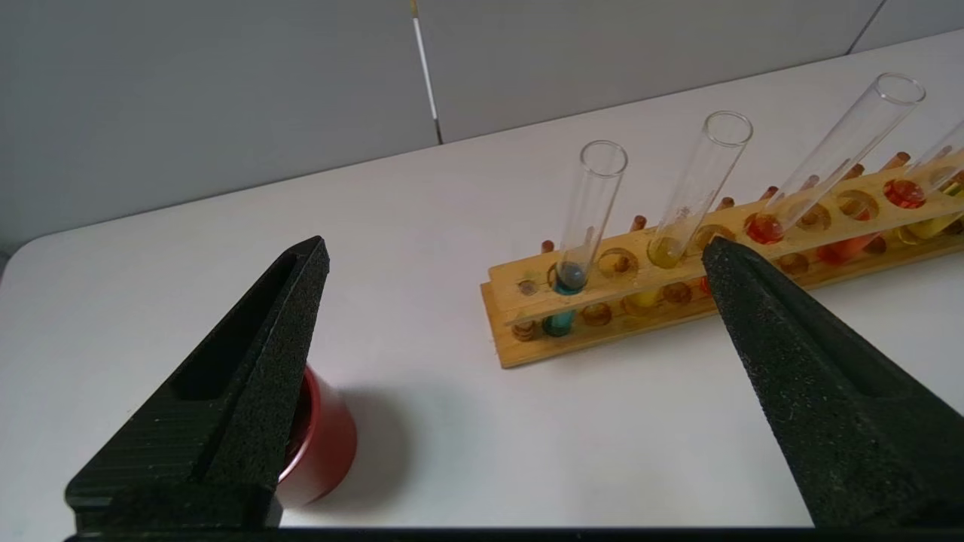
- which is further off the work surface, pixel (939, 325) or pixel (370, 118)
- pixel (370, 118)
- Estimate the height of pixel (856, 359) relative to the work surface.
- 0.252 metres
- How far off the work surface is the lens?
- 0.335 metres
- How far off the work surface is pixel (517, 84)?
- 0.051 metres
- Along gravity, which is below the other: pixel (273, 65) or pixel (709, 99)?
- pixel (709, 99)
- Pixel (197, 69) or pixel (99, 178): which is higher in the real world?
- pixel (197, 69)
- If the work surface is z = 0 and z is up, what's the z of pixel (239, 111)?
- 0.085 metres
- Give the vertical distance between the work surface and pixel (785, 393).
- 0.241 metres
